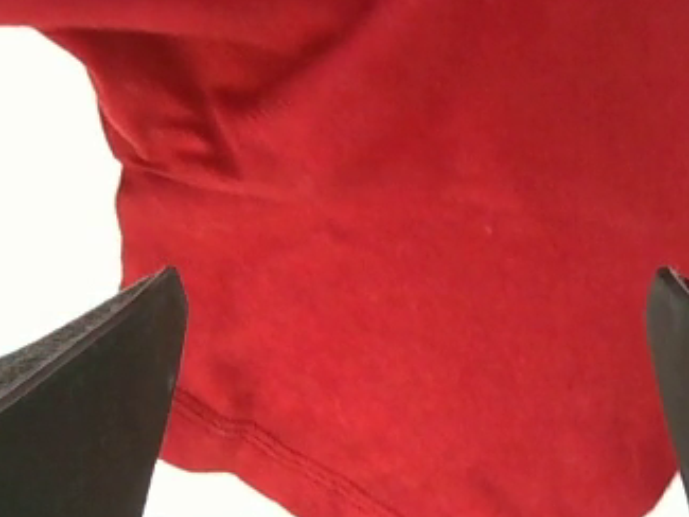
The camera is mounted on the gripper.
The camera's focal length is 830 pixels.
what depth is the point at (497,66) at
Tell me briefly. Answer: 0.226 m.
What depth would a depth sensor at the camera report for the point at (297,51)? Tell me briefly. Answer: Roughly 0.240 m.
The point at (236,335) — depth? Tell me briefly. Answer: About 0.292 m from the camera.
